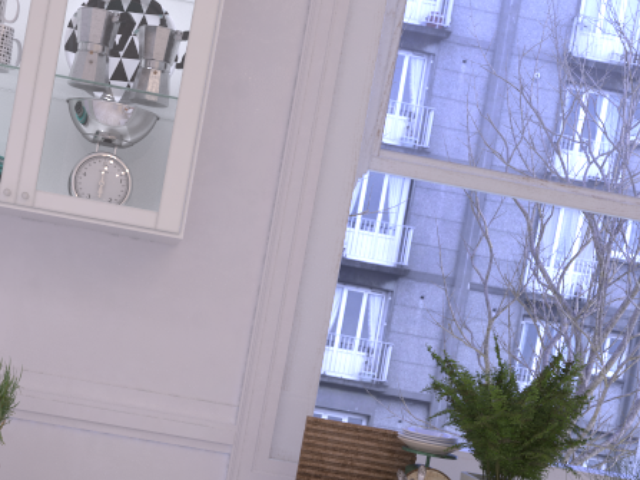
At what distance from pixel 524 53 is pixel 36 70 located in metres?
1.48

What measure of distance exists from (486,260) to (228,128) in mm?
3749

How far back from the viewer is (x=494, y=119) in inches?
149

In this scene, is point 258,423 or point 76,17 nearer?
point 76,17

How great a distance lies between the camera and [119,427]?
342cm

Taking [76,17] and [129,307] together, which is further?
[129,307]

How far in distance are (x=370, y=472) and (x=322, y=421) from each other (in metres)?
0.18

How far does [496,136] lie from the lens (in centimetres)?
378

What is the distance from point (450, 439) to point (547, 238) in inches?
163

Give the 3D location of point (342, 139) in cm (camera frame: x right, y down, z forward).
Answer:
(6, -28, 360)

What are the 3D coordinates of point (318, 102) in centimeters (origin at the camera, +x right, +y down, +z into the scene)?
(-1, -37, 355)

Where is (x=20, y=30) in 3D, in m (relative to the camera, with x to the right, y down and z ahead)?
(-0.72, -0.50, 3.05)

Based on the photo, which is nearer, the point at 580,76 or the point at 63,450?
the point at 63,450

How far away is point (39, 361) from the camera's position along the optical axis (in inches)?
134

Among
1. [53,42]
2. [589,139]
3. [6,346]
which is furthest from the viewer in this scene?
[589,139]

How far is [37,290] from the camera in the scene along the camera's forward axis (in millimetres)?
3416

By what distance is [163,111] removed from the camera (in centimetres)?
309

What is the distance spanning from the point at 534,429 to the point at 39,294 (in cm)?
136

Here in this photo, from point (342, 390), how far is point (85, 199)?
4.02 meters

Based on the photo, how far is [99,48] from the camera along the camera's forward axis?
3.07 meters

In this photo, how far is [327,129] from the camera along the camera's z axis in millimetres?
3591

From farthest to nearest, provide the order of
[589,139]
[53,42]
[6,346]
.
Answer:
[589,139], [6,346], [53,42]

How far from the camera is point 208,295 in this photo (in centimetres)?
349
